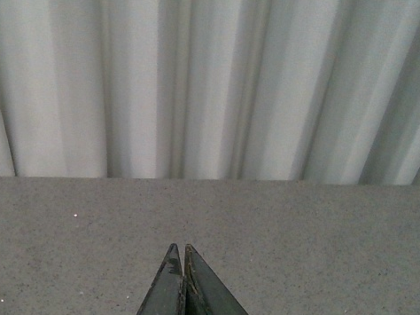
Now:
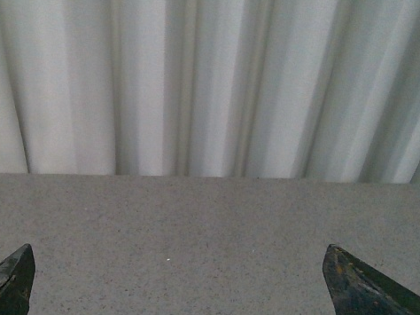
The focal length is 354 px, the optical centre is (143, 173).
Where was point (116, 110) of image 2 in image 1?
[107, 110]
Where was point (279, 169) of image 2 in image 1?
[277, 171]
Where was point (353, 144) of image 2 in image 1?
[354, 145]
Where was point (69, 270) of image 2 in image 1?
[57, 283]
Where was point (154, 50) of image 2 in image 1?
[146, 47]
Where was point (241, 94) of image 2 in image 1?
[238, 93]
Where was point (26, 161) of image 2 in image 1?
[12, 164]
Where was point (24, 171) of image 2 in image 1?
[10, 174]
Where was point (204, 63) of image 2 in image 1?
[199, 61]
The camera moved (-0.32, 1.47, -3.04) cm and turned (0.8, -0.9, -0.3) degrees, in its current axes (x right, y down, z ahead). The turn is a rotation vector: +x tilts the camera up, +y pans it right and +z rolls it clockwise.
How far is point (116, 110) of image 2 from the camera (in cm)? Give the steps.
Same point in image 1: (107, 110)
Lens distortion: small
Corrected for the turn = (107, 110) rotated by (-0.8, 0.9, 0.3) degrees = (113, 115)
Shift in y = 115 − 110 = 5 px, too small to triangulate
Estimated depth ≈ 66.2 cm
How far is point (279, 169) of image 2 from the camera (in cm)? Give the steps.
Same point in image 1: (277, 171)
Lens distortion: small
Corrected for the turn = (277, 171) rotated by (-0.8, 0.9, 0.3) degrees = (283, 177)
Shift in y = 177 − 169 = 8 px, too small to triangulate
Estimated depth ≈ 71.2 cm
